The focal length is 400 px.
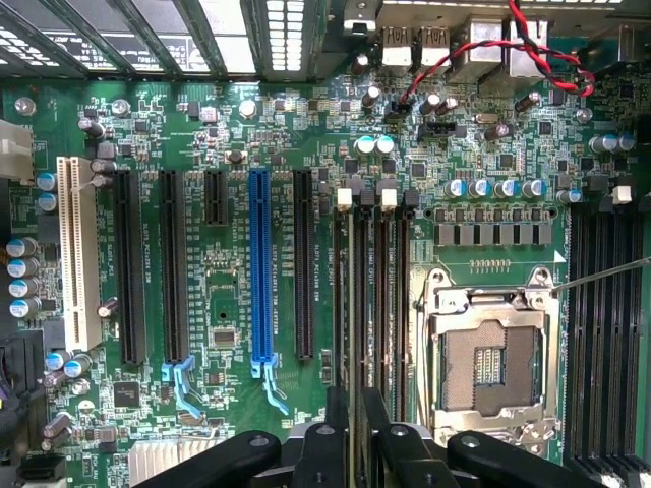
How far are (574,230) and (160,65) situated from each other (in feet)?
0.717

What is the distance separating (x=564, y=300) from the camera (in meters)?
0.212

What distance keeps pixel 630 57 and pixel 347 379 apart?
20.1 cm

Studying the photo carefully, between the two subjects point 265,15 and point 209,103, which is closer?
point 265,15

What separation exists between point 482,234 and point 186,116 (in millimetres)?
156

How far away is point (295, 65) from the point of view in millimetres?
175

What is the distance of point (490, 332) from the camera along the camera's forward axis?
20.7 cm

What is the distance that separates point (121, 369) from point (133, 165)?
3.92 inches

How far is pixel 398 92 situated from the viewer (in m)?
0.197

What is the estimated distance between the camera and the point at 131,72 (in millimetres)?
181

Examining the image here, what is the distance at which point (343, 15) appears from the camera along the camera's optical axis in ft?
0.550

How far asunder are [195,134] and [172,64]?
0.032 meters

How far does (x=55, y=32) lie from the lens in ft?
0.600

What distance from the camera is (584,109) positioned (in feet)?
0.674

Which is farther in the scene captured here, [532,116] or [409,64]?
[532,116]

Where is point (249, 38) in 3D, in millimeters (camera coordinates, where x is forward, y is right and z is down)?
(148, -28, -78)

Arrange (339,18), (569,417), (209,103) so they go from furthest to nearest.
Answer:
(569,417) → (209,103) → (339,18)

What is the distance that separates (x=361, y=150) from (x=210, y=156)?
73mm

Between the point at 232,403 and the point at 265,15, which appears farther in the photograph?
the point at 232,403

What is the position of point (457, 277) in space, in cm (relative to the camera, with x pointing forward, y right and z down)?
(20.6, 6.8, 1.5)

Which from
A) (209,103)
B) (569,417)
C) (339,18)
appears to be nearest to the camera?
(339,18)

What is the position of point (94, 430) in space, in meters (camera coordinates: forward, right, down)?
(0.194, -0.113, 0.089)

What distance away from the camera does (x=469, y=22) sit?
0.562 ft
